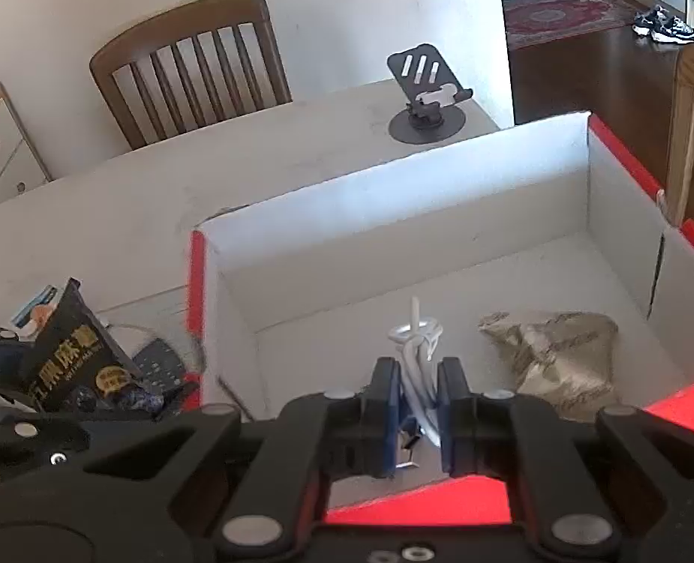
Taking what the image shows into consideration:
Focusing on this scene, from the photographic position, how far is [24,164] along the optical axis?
1263 mm

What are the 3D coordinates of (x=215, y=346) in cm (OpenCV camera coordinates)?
(-7.6, 3.8, 31.5)

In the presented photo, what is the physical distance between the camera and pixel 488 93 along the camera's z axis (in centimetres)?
140.6

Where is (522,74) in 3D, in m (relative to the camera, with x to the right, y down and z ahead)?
(0.702, -0.841, 2.082)

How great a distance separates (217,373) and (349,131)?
14.83 inches

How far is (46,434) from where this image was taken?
140mm

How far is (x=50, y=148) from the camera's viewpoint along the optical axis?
1.339 m

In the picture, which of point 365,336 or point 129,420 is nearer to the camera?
point 129,420

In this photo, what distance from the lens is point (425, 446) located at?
1.049ft

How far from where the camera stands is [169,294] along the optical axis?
1.609ft

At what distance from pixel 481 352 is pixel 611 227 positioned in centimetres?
12.7

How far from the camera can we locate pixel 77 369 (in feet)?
0.565

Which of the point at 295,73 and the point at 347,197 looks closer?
the point at 347,197

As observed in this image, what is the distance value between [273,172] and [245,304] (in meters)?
0.223

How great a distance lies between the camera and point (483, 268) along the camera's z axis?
0.406 metres

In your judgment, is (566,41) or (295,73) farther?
(566,41)

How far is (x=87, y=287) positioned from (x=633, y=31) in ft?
8.404

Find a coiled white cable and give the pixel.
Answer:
(417, 349)
